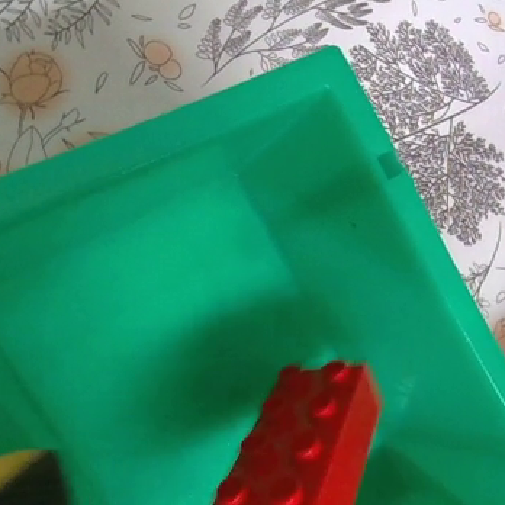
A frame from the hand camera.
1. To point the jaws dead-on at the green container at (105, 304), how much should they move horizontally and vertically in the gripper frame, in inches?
Move the gripper 2.7 inches to the left and 0.8 inches down.
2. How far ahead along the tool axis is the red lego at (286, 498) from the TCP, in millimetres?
Roughly 30 millimetres.
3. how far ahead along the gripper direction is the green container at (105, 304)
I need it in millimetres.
94 millimetres or so.
